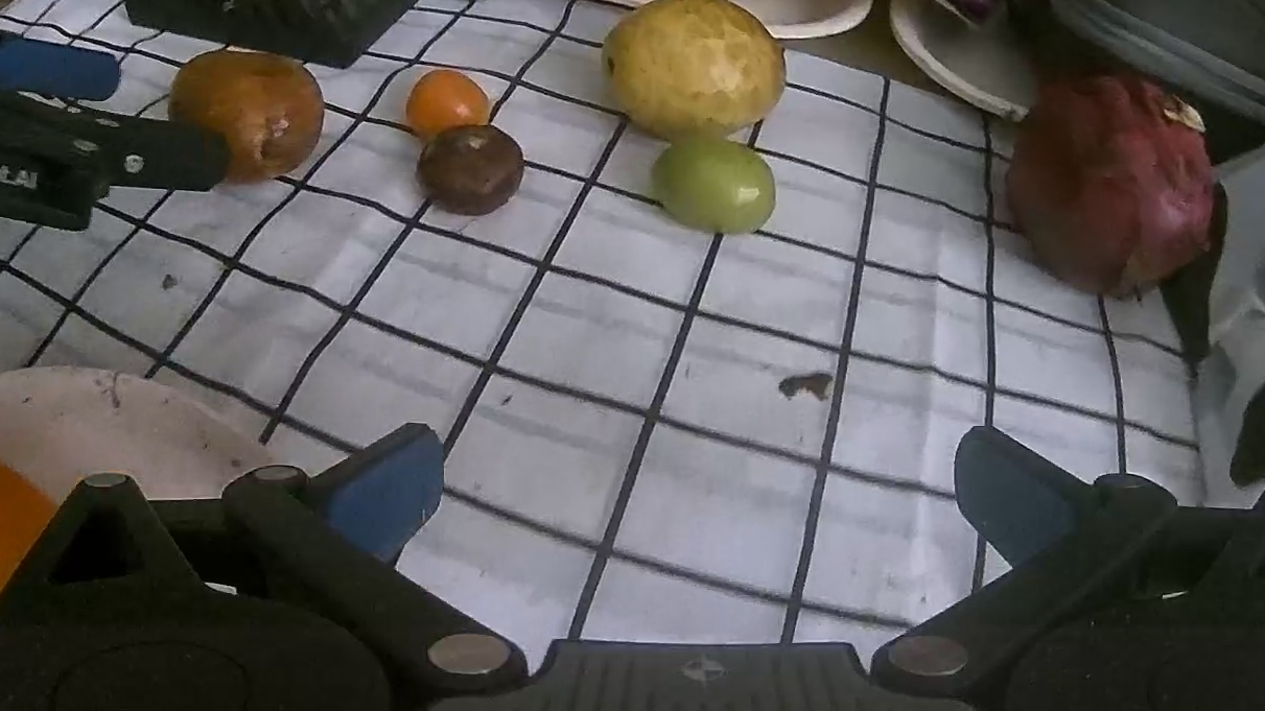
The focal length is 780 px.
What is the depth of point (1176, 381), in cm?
23.3
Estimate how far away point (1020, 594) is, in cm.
6.4
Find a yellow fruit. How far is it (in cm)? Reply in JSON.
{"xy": [690, 64], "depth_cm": 24.9}
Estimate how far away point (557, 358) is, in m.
0.212
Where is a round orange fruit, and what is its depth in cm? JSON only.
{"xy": [447, 97], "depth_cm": 25.2}
